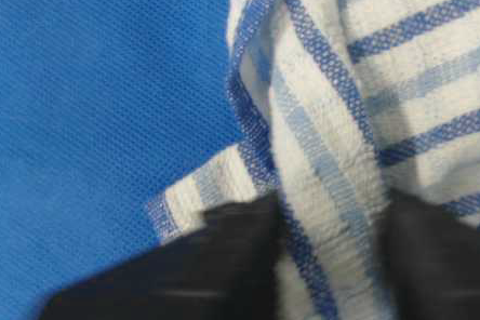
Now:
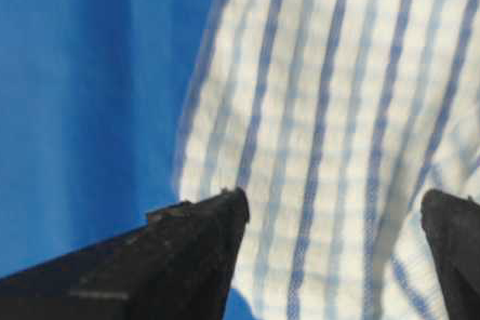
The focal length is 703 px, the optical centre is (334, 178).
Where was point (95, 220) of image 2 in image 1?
out of view
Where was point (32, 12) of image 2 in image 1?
out of view
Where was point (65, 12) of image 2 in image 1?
out of view
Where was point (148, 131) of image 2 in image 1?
out of view
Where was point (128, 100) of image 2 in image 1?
out of view
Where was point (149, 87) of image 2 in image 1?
out of view
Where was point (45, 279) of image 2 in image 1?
on the gripper
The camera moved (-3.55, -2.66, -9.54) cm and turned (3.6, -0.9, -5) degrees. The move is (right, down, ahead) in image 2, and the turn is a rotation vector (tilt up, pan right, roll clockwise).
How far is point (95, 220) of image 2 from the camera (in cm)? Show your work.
In image 1: out of view, so can't triangulate
Depth ≈ 27.8 cm
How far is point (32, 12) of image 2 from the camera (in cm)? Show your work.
In image 1: out of view, so can't triangulate
Depth ≈ 29.6 cm
